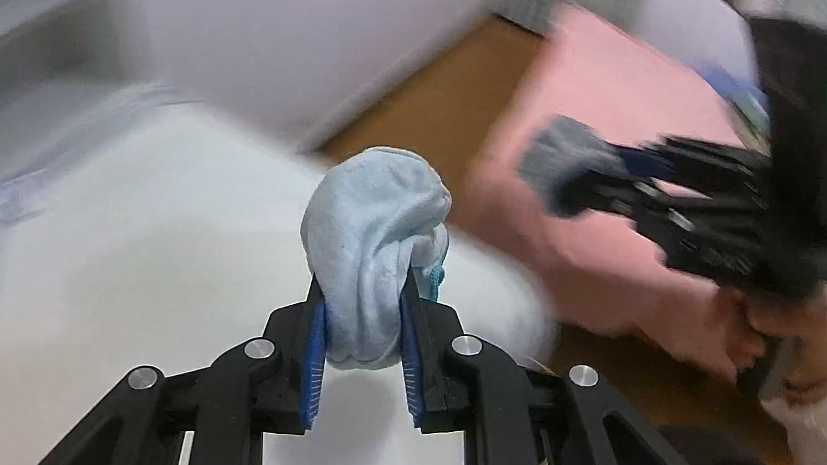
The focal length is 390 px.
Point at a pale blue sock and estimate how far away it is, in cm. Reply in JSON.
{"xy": [374, 238], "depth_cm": 10.7}
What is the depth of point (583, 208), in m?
0.173
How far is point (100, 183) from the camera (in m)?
0.252
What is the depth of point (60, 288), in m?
0.184
